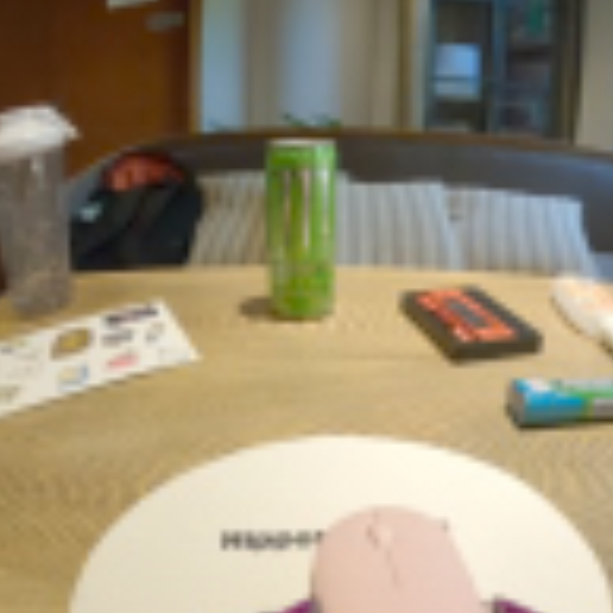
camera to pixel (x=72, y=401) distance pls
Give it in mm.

Somewhere near 369 mm.

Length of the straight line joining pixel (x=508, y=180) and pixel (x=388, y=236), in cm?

That's roughly 41.7 cm.

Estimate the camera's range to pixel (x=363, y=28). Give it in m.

Estimated at 2.595 m.

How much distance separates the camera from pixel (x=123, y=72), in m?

Roughly 2.861 m.

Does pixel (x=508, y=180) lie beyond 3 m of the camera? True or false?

False.

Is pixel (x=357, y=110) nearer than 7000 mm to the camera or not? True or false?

True.

